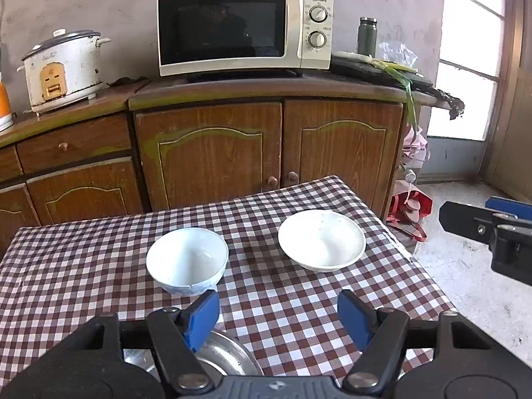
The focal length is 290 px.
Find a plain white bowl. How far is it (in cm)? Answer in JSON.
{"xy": [322, 240], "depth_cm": 54.3}
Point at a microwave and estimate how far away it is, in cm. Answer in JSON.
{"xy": [219, 26], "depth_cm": 58.1}
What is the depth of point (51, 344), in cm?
32.2
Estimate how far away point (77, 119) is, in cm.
55.2
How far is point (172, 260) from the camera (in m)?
0.451
